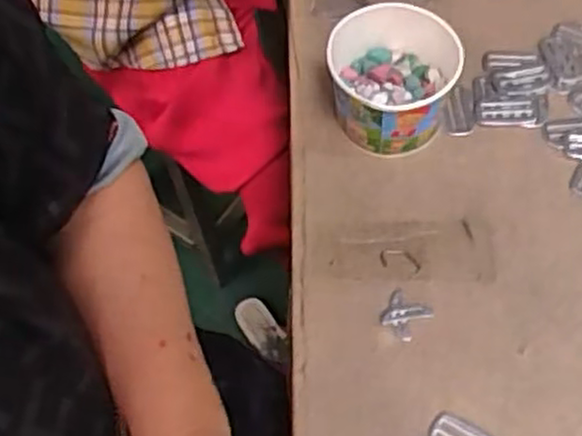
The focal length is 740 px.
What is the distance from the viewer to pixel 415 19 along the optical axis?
0.530 metres

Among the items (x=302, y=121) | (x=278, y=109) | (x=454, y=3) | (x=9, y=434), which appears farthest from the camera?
(x=278, y=109)

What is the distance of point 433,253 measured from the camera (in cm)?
51.5

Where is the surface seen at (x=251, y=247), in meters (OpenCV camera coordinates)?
(-0.045, 0.033, 0.837)

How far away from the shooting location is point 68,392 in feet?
1.099

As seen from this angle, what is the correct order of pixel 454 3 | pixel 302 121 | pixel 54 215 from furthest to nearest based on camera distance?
pixel 454 3
pixel 302 121
pixel 54 215

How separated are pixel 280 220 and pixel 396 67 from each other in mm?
265

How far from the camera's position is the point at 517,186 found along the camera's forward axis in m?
0.538

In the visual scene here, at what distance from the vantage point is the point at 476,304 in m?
0.495

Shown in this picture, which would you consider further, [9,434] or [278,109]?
[278,109]

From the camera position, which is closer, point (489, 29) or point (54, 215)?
point (54, 215)

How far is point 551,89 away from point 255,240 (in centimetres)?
36.8

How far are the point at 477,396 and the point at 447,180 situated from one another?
162mm

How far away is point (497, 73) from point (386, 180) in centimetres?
13.1

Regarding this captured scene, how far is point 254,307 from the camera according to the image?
1.340m

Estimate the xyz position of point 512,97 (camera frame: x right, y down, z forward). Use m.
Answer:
(0.173, -0.095, 0.572)

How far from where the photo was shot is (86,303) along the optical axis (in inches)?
15.32

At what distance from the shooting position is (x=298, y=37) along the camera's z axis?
629 millimetres

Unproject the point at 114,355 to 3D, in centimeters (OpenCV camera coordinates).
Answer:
(-9.0, 7.0, 37.7)

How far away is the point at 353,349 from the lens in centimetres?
48.5

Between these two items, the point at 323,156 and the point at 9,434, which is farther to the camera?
the point at 323,156

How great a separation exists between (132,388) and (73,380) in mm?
41

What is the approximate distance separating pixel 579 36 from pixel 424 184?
19.2 cm
